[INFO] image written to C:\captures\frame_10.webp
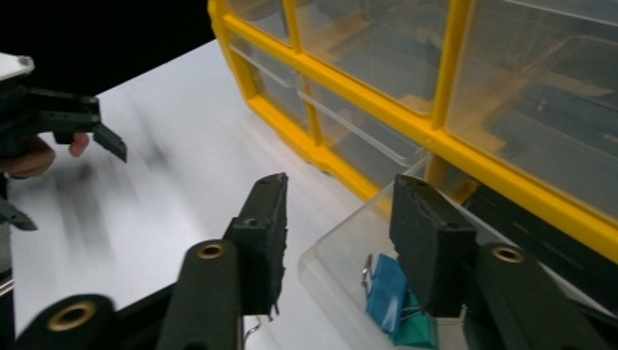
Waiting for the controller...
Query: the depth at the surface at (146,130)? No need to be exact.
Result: 41 centimetres
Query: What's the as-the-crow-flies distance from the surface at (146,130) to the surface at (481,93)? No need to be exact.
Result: 40 centimetres
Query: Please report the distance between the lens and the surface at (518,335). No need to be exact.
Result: 5 centimetres
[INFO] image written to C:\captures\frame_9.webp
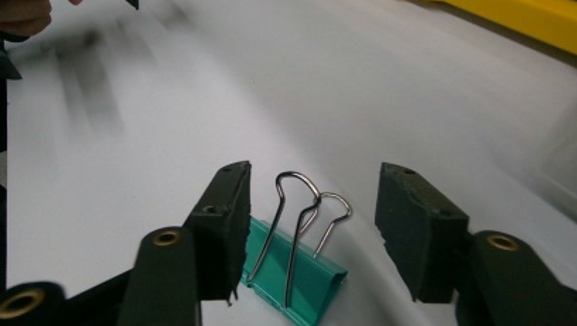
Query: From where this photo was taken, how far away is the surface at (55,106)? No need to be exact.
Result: 24 centimetres
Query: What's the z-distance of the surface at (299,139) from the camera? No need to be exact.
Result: 16 centimetres
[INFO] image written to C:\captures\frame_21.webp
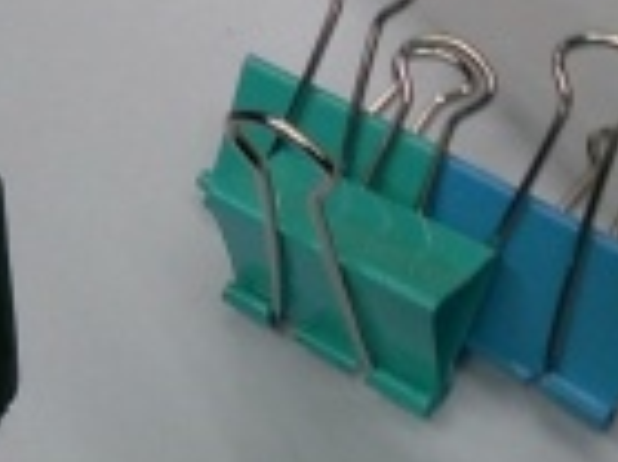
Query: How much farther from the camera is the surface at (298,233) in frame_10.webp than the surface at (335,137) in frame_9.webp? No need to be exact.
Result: 11 centimetres
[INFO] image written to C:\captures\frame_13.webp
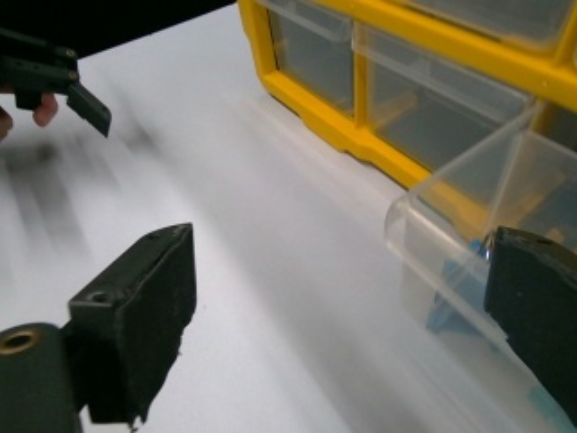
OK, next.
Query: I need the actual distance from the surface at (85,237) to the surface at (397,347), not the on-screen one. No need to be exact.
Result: 23 centimetres
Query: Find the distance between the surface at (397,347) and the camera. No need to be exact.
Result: 21 centimetres
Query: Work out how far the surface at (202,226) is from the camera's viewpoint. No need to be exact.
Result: 29 centimetres
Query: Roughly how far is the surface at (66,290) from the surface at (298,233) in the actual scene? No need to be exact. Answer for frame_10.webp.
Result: 21 centimetres
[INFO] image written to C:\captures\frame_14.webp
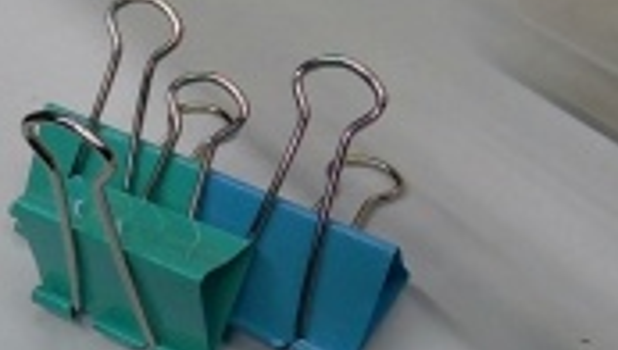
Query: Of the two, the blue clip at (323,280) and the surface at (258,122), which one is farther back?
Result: the surface at (258,122)
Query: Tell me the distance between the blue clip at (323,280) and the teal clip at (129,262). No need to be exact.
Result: 4 centimetres
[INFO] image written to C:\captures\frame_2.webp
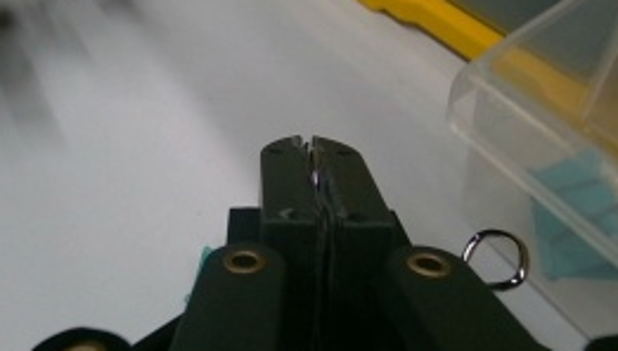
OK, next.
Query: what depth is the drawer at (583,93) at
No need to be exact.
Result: 20 centimetres
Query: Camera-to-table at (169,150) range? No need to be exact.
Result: 27 centimetres
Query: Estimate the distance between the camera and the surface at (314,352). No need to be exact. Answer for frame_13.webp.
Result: 21 centimetres
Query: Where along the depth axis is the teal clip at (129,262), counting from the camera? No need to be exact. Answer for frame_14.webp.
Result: 14 centimetres
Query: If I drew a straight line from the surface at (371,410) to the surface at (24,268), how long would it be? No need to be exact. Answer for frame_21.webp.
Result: 7 centimetres
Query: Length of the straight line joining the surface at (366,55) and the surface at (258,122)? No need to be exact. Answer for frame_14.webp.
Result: 4 centimetres
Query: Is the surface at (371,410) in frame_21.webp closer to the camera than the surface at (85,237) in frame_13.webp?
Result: yes
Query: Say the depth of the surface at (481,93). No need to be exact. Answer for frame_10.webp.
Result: 13 centimetres
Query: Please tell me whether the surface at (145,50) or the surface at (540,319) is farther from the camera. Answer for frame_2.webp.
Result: the surface at (145,50)
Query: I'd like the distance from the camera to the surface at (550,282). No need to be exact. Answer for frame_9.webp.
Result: 5 centimetres
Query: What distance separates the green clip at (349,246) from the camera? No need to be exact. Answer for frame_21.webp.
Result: 15 centimetres
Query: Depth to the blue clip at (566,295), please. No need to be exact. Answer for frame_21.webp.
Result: 14 centimetres
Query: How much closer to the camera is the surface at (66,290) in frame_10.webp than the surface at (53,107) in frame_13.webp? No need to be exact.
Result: 4 centimetres
